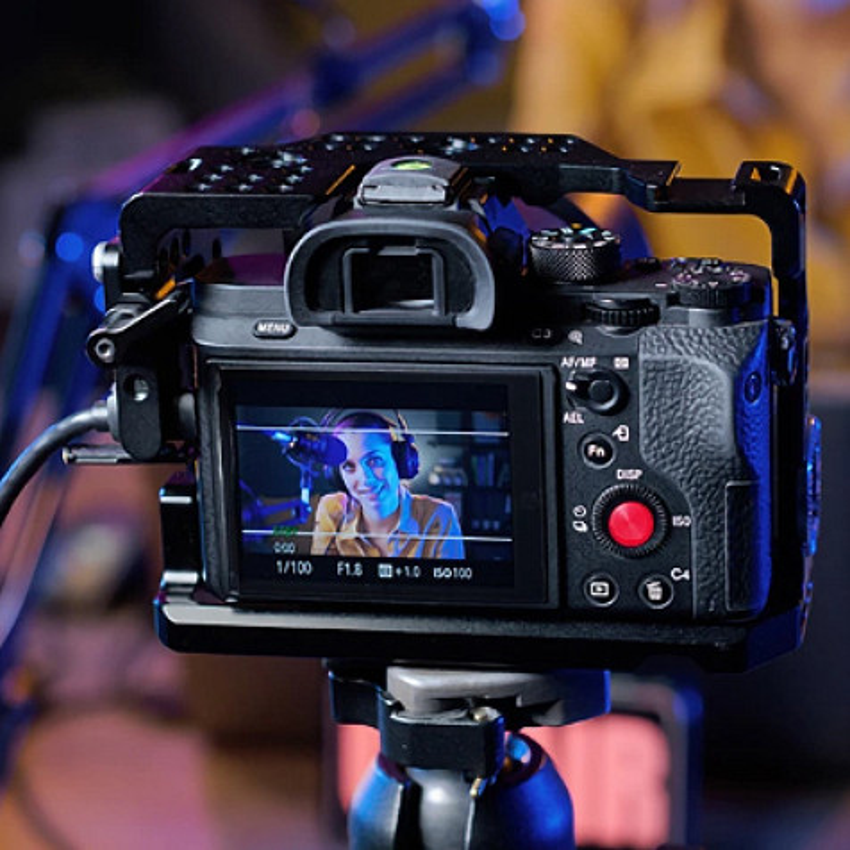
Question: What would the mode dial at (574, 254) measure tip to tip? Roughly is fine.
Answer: 19 millimetres.

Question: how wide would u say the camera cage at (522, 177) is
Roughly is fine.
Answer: 159 millimetres.

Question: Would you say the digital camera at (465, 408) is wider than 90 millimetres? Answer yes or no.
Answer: Yes.

